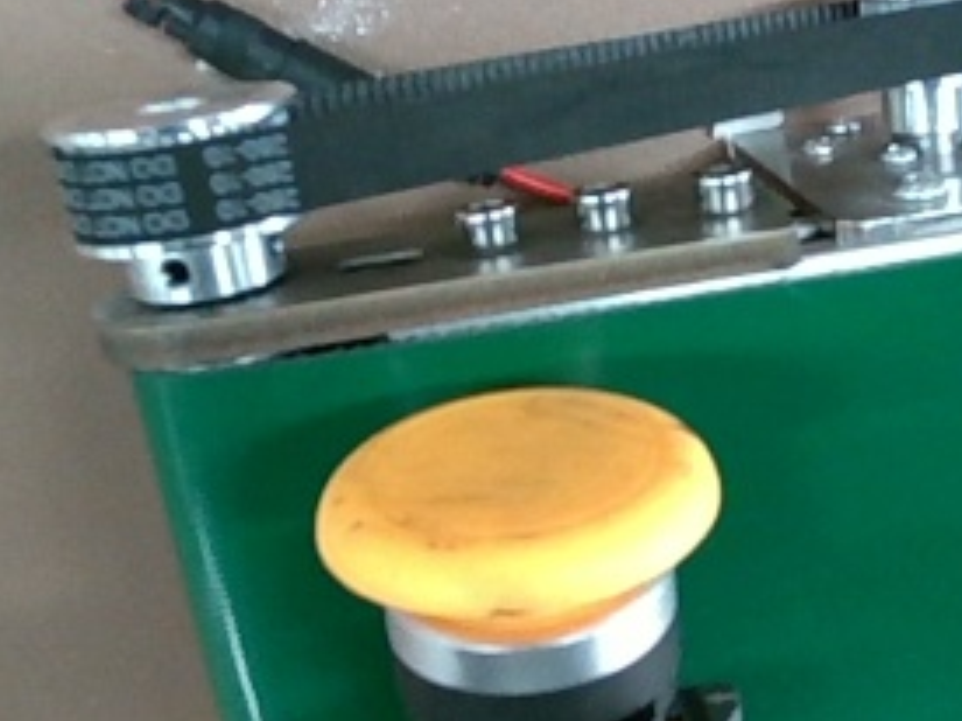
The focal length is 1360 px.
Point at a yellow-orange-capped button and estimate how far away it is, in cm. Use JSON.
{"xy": [501, 516], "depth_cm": 12.5}
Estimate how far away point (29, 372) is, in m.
0.217
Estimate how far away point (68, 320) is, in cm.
21.6
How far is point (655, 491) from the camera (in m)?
0.128
